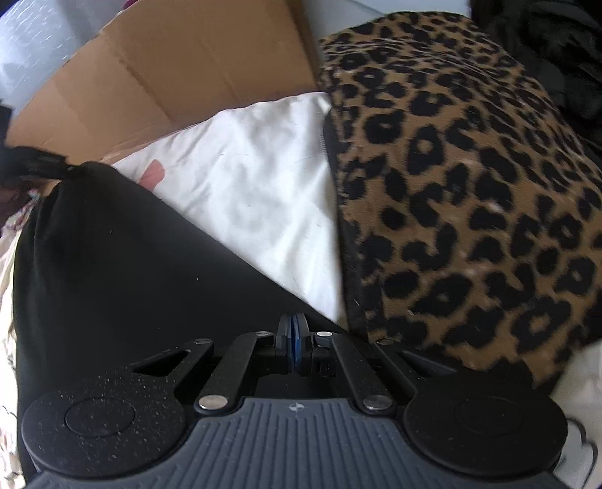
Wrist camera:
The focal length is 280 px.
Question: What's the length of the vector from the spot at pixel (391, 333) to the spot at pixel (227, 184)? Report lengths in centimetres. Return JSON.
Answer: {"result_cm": 18.9}

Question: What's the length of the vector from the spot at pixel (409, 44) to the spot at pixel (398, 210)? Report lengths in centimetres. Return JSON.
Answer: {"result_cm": 18.7}

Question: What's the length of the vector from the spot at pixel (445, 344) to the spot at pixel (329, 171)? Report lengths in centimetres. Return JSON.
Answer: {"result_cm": 15.1}

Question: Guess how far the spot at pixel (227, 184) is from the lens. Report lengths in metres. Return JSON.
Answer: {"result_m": 0.243}

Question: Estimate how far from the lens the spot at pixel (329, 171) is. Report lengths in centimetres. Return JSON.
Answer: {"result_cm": 21.1}

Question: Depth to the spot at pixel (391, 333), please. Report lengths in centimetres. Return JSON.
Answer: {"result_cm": 12.9}

